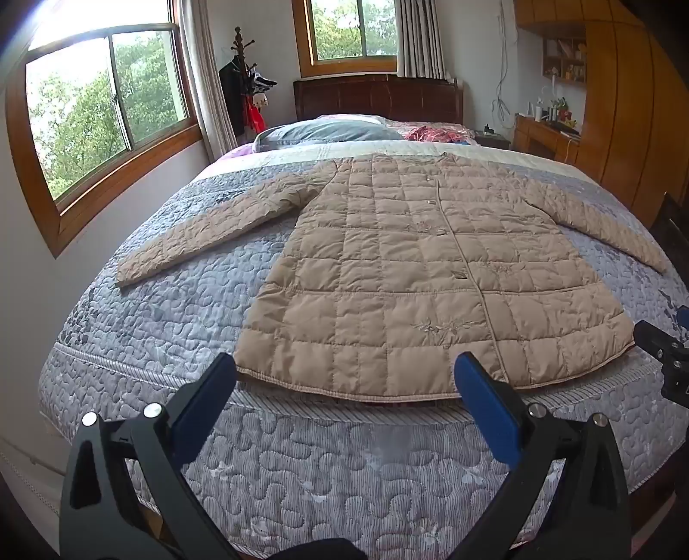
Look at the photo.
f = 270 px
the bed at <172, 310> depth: 31 centimetres.
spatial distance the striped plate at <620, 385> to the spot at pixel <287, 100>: No striped plate in this image.
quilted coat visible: True.
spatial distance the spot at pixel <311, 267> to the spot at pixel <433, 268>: 14 centimetres.
